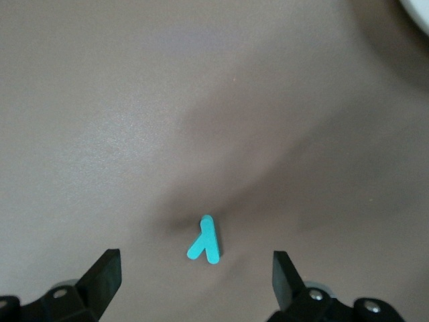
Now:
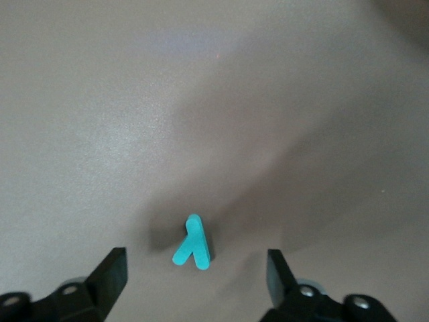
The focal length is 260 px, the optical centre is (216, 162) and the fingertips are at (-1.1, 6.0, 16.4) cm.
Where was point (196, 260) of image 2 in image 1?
[208, 255]
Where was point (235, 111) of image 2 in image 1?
[240, 115]
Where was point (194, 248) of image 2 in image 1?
[206, 245]
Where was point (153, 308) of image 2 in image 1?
[166, 298]
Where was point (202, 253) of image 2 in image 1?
[213, 249]
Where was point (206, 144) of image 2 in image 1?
[213, 146]
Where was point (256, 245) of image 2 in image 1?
[261, 241]
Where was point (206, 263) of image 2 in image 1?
[217, 258]
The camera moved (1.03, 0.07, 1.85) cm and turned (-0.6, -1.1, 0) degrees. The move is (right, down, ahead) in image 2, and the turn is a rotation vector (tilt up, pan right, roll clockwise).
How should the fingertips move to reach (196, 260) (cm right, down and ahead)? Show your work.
In image 1: (208, 255)
Lens distortion: small
Without the rotation = (208, 255) rotated by (0.6, 1.1, 0) degrees = (213, 252)
Shift in x = 213 - 196 = 17 px
Pixels from centre = 213 - 216 = -3 px
Depth = (focal length * move right - pixels from centre * move ahead) / shift = (260 * 1.03 - (-3) * 1.85) / 17 = (267.8 - (-5.55)) / 17 = 273.35 / 17 = 16.1 cm
Right of the camera = (x - centre x) * depth / focal length = (196 - 216) * 16.1 / 260 = -1.2 cm
Down from the camera = (y - centre y) * depth / focal length = (260 - 162) * 16.1 / 260 = 6.1 cm
Offset = (right, down, depth) - fingertips = (-1.2, 6.1, 16.1) - (-1.1, 6.0, 16.4) = (-0.1, 0.1, -0.3) cm
Is that point where the fingertips would close? yes
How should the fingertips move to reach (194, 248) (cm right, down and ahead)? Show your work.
In image 1: (206, 245)
Lens distortion: small
Without the rotation = (206, 245) rotated by (0.6, 1.1, 0) degrees = (211, 242)
Shift in x = 211 - 194 = 17 px
Pixels from centre = 211 - 216 = -5 px
Depth = (focal length * move right - pixels from centre * move ahead) / shift = (260 * 1.03 - (-5) * 1.85) / 17 = (267.8 - (-9.25)) / 17 = 277.05 / 17 = 16.3 cm
Right of the camera = (x - centre x) * depth / focal length = (194 - 216) * 16.3 / 260 = -1.4 cm
Down from the camera = (y - centre y) * depth / focal length = (248 - 162) * 16.3 / 260 = 5.4 cm
Offset = (right, down, depth) - fingertips = (-1.4, 5.4, 16.3) - (-1.1, 6.0, 16.4) = (-0.3, -0.6, -0.1) cm
Is that point where the fingertips would close? yes
